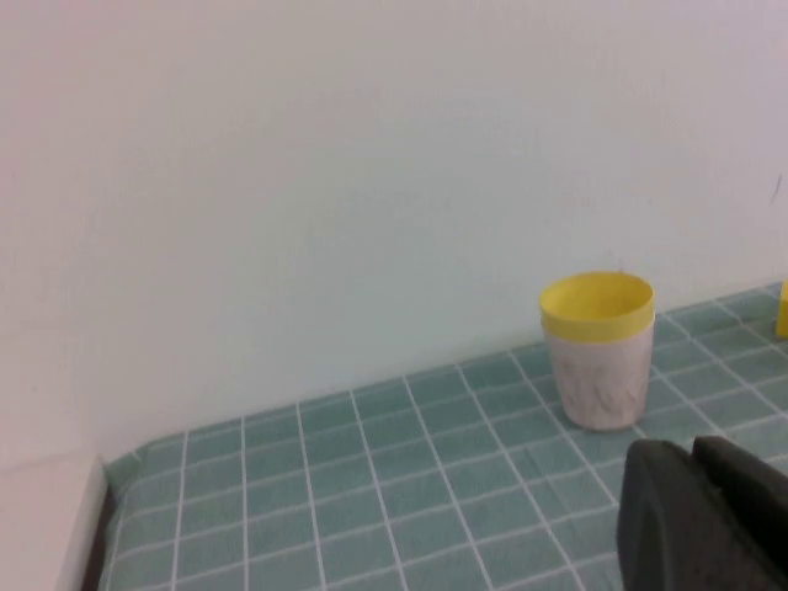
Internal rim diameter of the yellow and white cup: 7 cm
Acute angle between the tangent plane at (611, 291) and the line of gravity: 15°
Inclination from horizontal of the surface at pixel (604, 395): 79°
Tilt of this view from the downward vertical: 65°
